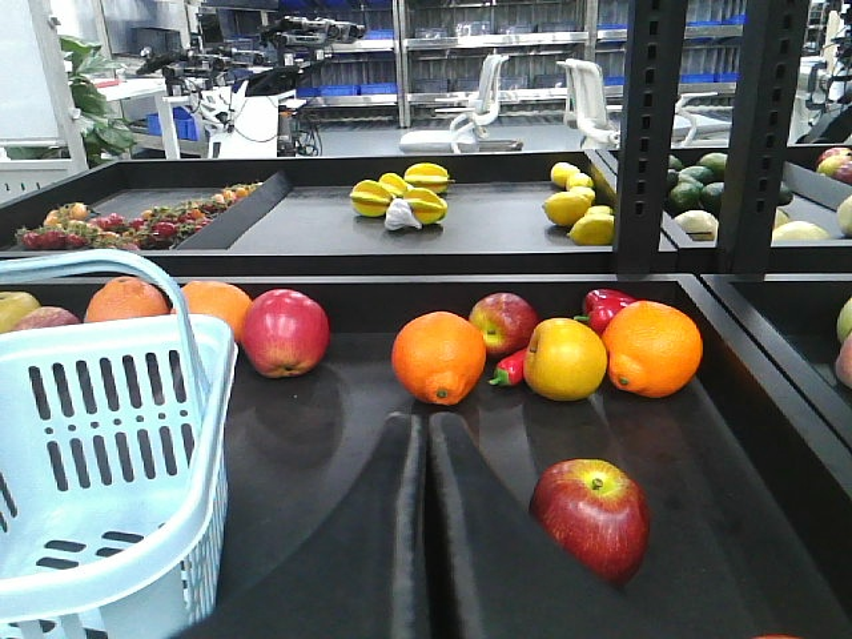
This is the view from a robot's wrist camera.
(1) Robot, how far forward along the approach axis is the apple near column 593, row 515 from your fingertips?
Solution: 23.5 cm
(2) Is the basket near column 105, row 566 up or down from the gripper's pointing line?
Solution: Down
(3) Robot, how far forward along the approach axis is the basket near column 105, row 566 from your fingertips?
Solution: 11.5 cm
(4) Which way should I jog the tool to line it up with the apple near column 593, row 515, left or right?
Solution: Right
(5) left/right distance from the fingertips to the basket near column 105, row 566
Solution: Left 13.5 cm
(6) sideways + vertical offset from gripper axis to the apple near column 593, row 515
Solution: Right 10.2 cm / down 20.4 cm
